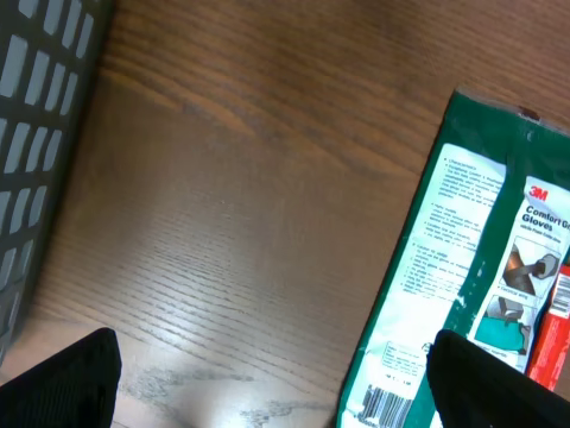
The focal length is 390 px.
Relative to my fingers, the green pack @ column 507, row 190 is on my right.
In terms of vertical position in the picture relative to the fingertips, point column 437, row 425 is further down.
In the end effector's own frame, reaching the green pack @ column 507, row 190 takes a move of 7.1 inches to the right, 1.6 inches down and 7.8 inches forward.
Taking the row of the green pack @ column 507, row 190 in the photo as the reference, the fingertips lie below it.
